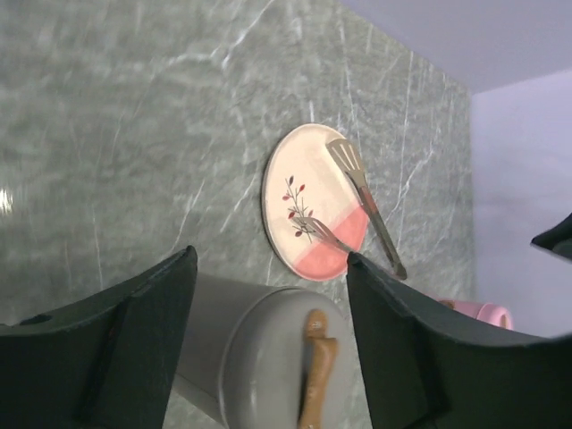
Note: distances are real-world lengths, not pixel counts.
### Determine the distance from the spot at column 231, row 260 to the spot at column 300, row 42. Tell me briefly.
Around 30.5 centimeters.

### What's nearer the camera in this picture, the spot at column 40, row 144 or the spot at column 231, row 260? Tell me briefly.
It's the spot at column 40, row 144.

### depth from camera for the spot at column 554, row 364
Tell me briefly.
Roughly 3.9 centimeters from the viewpoint.

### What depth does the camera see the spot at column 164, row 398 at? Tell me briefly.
Somewhere near 11.4 centimeters.

